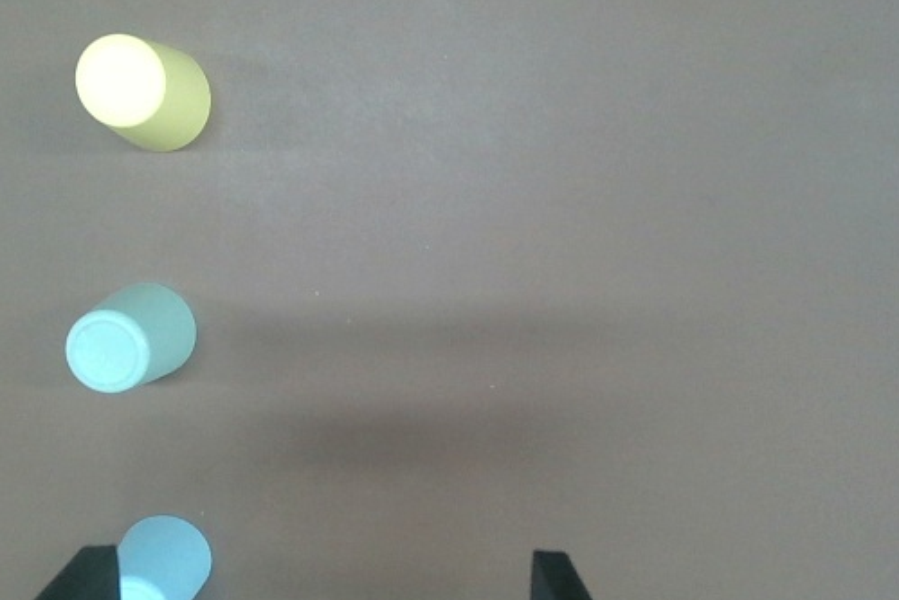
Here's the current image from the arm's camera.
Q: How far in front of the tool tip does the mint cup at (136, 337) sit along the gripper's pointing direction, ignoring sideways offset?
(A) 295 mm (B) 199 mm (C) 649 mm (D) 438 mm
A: A
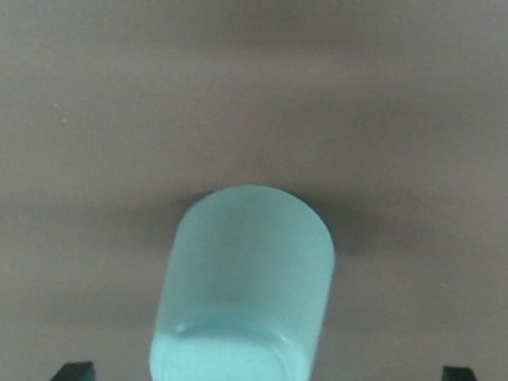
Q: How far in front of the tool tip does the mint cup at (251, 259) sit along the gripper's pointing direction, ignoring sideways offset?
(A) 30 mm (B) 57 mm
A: B
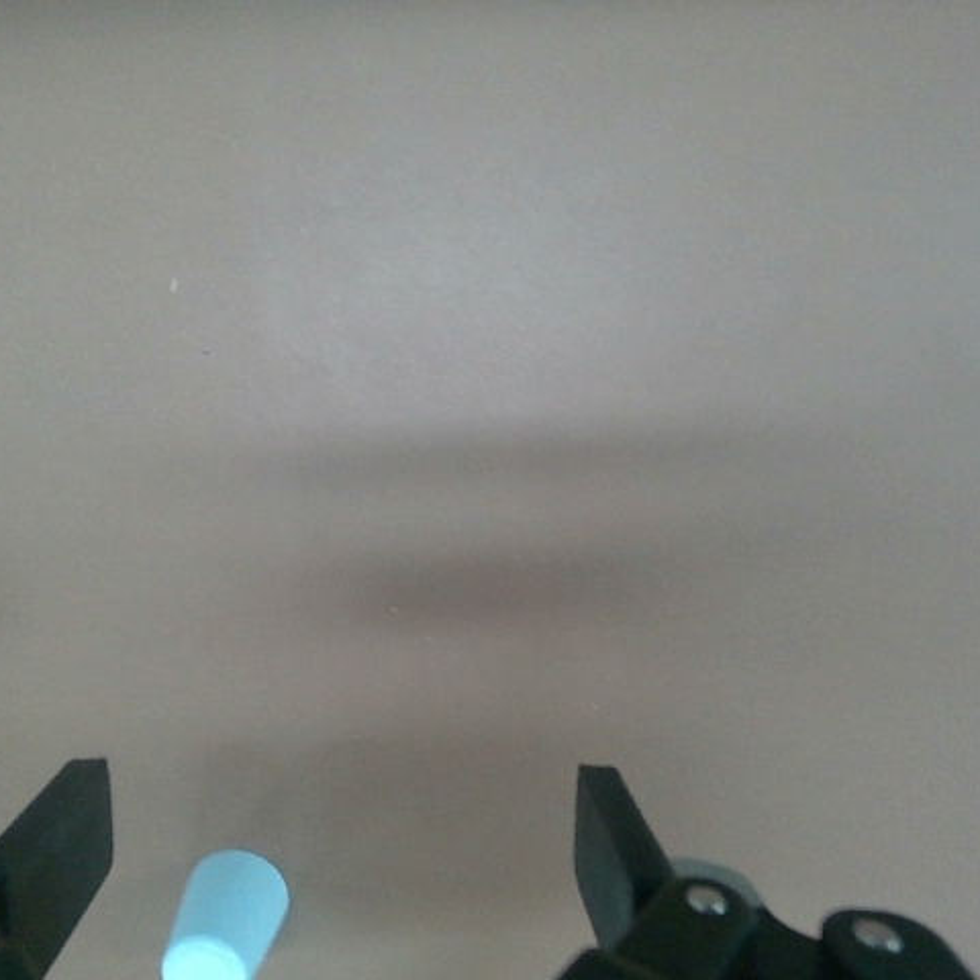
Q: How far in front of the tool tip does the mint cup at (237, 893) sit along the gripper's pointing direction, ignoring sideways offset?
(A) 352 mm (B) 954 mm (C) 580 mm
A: A
